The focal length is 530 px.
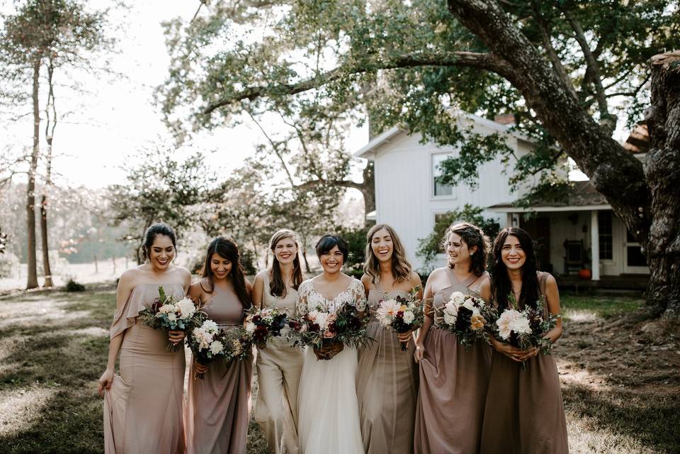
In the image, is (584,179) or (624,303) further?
(584,179)

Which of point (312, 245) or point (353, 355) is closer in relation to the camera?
point (353, 355)

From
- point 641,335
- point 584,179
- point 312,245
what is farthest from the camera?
point 312,245

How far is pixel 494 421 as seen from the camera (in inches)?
185

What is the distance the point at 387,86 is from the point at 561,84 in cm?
555

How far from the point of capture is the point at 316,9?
11.3 meters

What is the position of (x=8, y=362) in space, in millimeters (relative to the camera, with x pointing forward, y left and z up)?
(9492, 5890, -2412)

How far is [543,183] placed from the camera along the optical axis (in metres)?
17.6

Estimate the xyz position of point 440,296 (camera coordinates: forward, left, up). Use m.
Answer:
(5.13, -0.96, -0.67)

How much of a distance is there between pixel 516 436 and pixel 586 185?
1869 cm

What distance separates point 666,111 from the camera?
9.26m

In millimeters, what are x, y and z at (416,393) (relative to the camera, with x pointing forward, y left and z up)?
(5234, -754, -1629)

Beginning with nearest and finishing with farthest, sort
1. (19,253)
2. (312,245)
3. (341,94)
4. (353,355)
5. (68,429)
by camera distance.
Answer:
(353,355)
(68,429)
(341,94)
(312,245)
(19,253)

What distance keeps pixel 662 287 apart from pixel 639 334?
106 cm

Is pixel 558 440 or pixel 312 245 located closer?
pixel 558 440

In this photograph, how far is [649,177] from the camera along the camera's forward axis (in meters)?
9.65

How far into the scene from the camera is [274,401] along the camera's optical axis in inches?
210

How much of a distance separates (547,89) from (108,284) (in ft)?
70.3

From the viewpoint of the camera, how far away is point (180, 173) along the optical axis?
23.7 meters

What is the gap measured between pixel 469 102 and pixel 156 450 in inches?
509

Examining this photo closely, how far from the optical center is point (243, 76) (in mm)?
12148

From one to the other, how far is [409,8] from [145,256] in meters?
12.1

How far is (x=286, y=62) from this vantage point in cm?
1224
